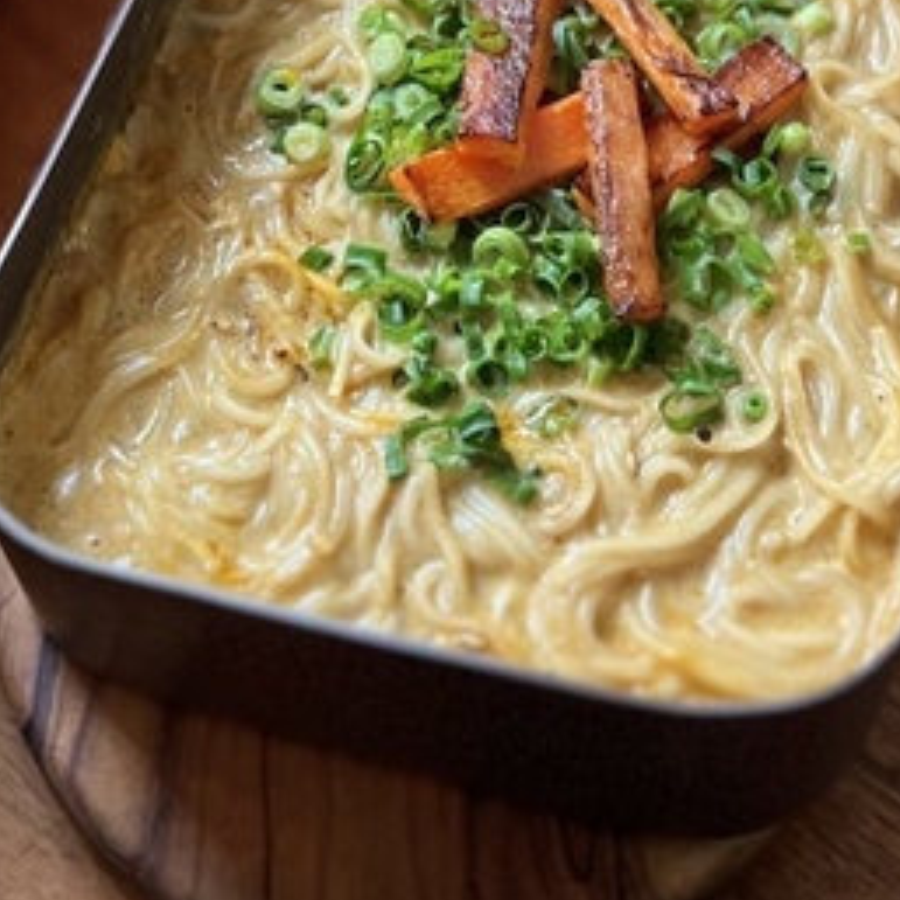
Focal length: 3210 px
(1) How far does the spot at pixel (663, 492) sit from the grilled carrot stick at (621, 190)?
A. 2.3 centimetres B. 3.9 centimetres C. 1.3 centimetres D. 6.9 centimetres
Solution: B.
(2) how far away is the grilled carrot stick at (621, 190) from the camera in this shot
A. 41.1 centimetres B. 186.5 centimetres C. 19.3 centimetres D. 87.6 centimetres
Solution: A.
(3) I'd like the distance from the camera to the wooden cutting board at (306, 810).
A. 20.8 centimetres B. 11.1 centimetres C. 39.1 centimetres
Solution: C.
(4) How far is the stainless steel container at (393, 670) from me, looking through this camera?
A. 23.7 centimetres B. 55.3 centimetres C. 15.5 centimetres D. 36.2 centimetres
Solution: D.
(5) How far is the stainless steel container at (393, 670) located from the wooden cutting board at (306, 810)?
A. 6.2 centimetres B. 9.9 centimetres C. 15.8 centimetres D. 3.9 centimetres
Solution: D.
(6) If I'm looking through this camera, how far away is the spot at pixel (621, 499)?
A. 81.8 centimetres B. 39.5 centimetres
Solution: B.
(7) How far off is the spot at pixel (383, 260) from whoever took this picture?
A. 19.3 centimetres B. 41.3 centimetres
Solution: B.
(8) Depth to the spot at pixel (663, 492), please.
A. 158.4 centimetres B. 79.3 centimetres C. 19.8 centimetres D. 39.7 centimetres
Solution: D.
